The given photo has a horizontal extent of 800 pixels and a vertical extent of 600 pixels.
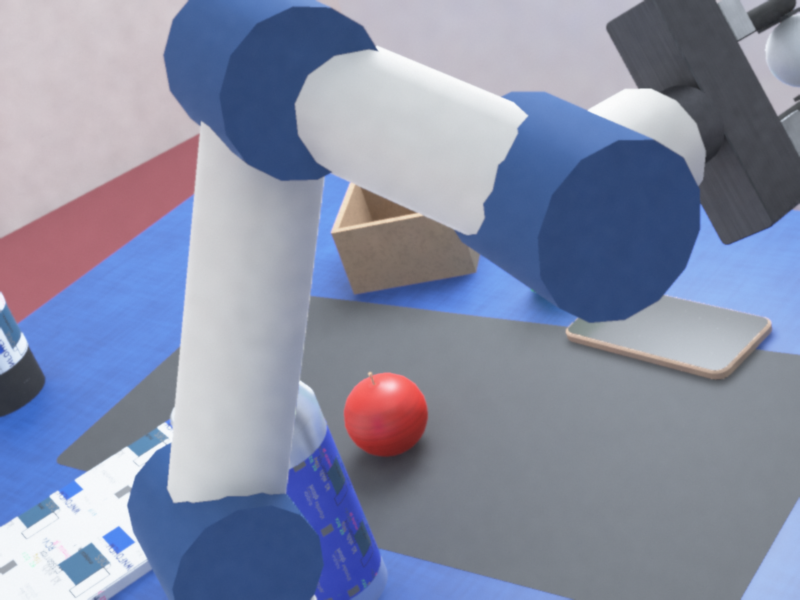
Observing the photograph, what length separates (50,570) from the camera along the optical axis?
102.0cm

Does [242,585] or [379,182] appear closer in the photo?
[379,182]

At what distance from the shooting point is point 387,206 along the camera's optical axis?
1.31 meters

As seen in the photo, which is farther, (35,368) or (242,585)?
(35,368)

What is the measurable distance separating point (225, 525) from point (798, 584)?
0.35 metres

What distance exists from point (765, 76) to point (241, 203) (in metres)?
0.87

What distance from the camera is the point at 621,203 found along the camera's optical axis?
542mm

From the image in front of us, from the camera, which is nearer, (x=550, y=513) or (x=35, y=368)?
(x=550, y=513)

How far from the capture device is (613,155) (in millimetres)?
532

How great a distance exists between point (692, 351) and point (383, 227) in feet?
1.04

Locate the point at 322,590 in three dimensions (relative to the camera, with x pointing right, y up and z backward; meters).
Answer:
(-0.049, -0.185, -0.879)

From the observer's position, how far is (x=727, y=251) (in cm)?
112.5

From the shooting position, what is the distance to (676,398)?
983 millimetres

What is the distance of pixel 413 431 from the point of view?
100.2 cm

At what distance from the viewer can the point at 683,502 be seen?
89.1 cm

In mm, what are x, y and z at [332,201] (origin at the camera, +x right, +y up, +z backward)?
(-70, 102, -1431)

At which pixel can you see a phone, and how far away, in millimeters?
(679, 336), 1031 millimeters

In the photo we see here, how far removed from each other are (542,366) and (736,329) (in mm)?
149
